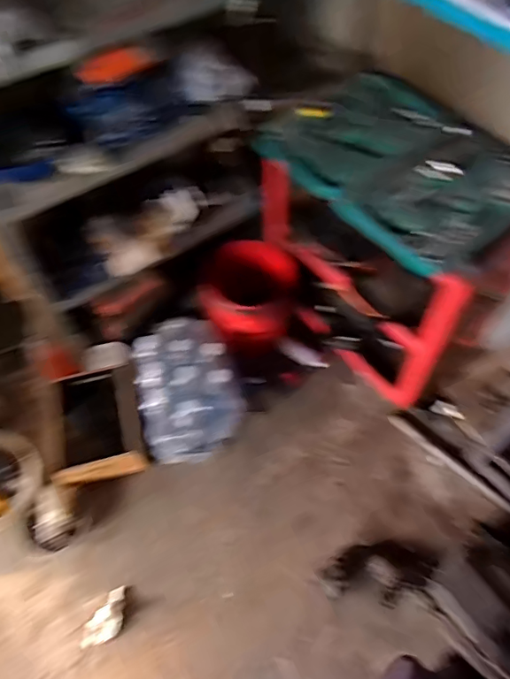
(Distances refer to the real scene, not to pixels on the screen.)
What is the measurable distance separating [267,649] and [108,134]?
135.4 cm

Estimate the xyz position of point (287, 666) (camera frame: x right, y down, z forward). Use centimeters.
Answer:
(8.3, 83.6, 127.4)

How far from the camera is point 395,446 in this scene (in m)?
1.55

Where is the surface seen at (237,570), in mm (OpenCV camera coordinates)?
(-48, 642, 1381)

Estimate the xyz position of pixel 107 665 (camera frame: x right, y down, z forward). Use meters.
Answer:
(-0.372, 0.824, 1.258)

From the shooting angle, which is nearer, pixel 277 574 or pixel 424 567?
pixel 424 567

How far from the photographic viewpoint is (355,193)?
46.47 inches

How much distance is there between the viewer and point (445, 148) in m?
1.26

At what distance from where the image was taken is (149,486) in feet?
4.75

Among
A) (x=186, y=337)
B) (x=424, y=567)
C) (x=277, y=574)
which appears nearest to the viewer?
(x=424, y=567)

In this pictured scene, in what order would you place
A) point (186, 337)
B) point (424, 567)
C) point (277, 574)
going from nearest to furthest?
1. point (424, 567)
2. point (277, 574)
3. point (186, 337)

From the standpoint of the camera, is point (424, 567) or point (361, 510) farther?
point (361, 510)

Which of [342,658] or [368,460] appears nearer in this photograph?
[342,658]

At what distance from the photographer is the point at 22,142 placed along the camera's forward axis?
1.13 m

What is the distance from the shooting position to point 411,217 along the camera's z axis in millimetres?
1132

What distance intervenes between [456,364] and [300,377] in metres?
0.54

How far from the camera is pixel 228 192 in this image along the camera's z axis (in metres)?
1.52

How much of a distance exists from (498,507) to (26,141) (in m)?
1.57

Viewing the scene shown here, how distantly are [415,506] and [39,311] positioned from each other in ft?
4.02

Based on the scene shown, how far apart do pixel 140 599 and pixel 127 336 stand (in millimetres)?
744

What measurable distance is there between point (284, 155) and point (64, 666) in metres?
1.40

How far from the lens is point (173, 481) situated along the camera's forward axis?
1461mm

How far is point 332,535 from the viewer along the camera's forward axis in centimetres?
142.5
